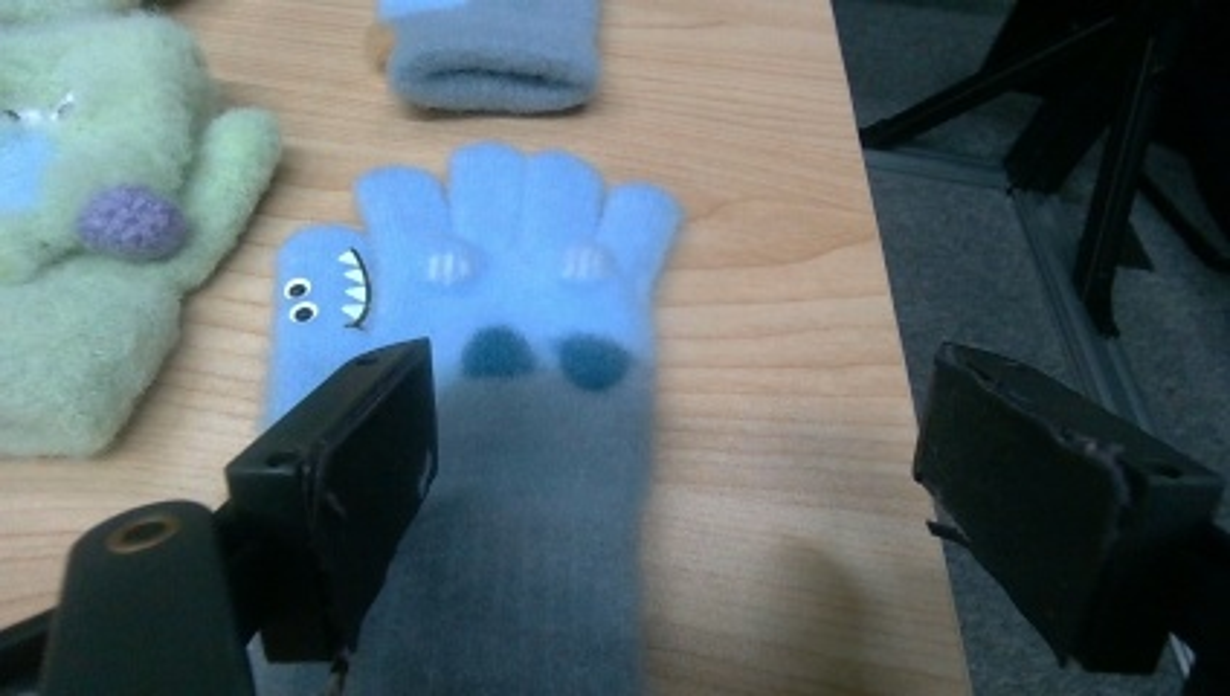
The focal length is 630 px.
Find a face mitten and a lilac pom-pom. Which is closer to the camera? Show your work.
Face mitten: pixel (488, 53), depth: about 16.8 cm
Lilac pom-pom: pixel (129, 224), depth: about 12.3 cm
Depths: 12.3 < 16.8
Answer: lilac pom-pom
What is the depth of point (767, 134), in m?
0.189
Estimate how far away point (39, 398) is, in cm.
10.3
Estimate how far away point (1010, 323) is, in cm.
97.0
